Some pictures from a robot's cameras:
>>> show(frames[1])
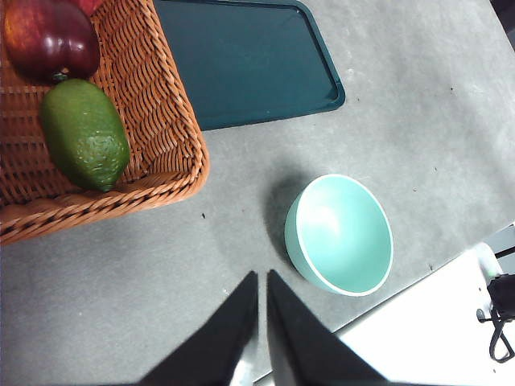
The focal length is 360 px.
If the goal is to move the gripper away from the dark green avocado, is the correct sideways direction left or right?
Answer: right
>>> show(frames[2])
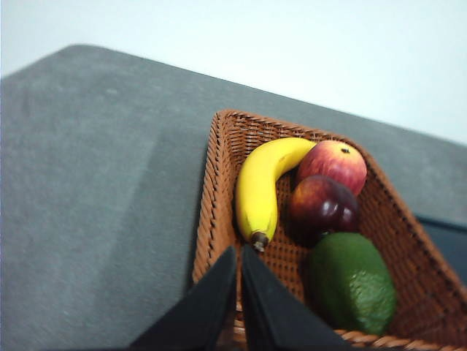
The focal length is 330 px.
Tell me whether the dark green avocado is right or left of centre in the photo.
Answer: right
